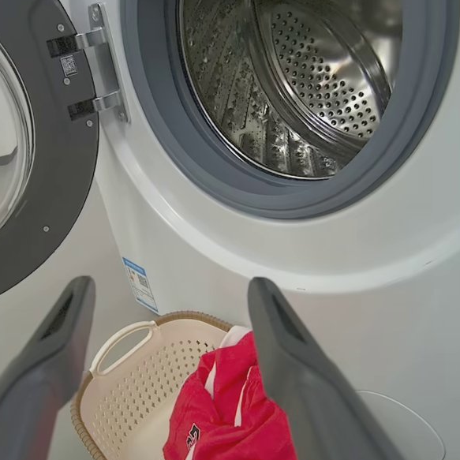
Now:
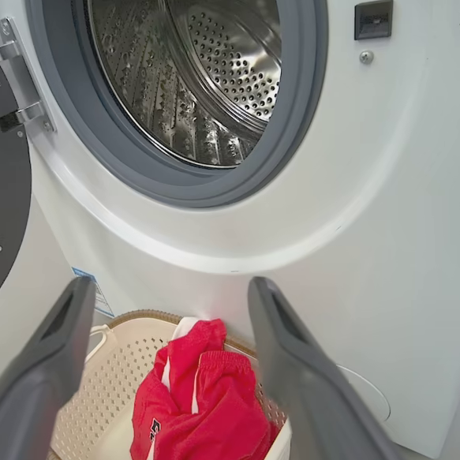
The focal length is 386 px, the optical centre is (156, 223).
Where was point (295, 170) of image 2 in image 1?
[386, 194]
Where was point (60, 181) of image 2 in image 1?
[125, 171]
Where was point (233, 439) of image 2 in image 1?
out of view
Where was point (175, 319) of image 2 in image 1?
[225, 326]
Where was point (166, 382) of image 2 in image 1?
[209, 388]
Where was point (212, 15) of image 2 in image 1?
[299, 15]
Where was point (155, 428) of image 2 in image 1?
[193, 433]
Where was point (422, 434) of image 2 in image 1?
out of view
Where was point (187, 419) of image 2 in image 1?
[229, 432]
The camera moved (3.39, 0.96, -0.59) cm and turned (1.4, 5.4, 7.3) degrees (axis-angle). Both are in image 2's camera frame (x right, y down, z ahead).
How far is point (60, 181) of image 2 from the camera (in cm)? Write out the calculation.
Same point in image 1: (125, 171)
Lens distortion: small
With the camera's turn undone = (125, 171) rotated by (-1.4, -5.4, -7.3) degrees = (82, 187)
Shift in x = 82 − 60 = 22 px
Pixels from centre = 82 − 156 = -74 px
Depth = (focal length × move right − pixels from centre × move ahead) / shift = (386 × 3.39 − (-74) × (-0.59)) / 22 = (1308.54 − 43.66) / 22 = 1264.88 / 22 = 57.5 cm
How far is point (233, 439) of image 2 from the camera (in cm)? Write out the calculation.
Same point in image 1: out of view, so can't triangulate
Estimated depth ≈ 36.9 cm
